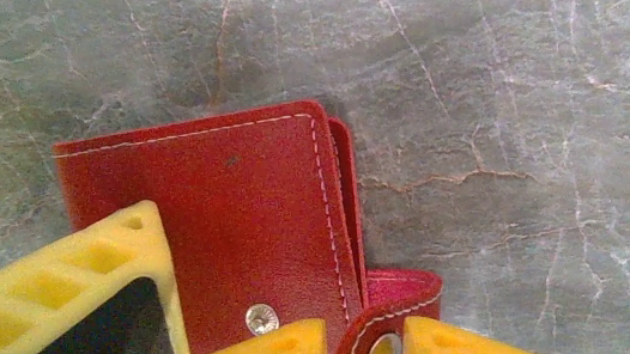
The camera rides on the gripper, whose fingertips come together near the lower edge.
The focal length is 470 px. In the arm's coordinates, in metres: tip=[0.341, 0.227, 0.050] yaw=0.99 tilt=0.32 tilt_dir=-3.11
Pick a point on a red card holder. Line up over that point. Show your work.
Red card holder: pixel (252, 189)
Where the gripper would land: (363, 338)
Gap right in the image ≈ -0.032 m
Gap up in the image ≈ 0.025 m
Image right, in the arm's axes = (cos(yaw), sin(yaw)) = (cos(0.99), sin(0.99)) = (0.549, 0.836)
Image up, in the arm's axes = (-sin(yaw), cos(yaw)) = (-0.836, 0.549)
Move = gap right × image right + gap up × image up = -0.032 × (0.549, 0.836) + 0.025 × (-0.836, 0.549) = (-0.038, -0.013) m
Target = tip + move = (0.341, 0.227) + (-0.038, -0.013) = (0.303, 0.214) m
Distance to move = √((-0.038)² + (-0.013)²) = 0.040 m
Lined up to begin with (within 0.02 m)? 0.040 ≥ 0.02, so no
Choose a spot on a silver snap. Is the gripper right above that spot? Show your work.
Silver snap: pixel (262, 321)
Where the gripper would land: (363, 338)
Gap right in the image ≈ -0.029 m
Gap up in the image ≈ -0.010 m (as if seen from straight overhead; perspective puts the point's pixel above the landing spot)
Image right, in the arm's axes = (cos(yaw), sin(yaw)) = (cos(0.99), sin(0.99)) = (0.549, 0.836)
Image up, in the arm's axes = (-sin(yaw), cos(yaw)) = (-0.836, 0.549)
Move = gap right × image right + gap up × image up = -0.029 × (0.549, 0.836) + (-0.010) × (-0.836, 0.549) = (-0.008, -0.030) m
Target = tip + move = (0.341, 0.227) + (-0.008, -0.030) = (0.333, 0.197) m
Distance to move = √((-0.008)² + (-0.030)²) = 0.031 m
Lined up (within 0.02 m)? 0.031 ≥ 0.02, so no
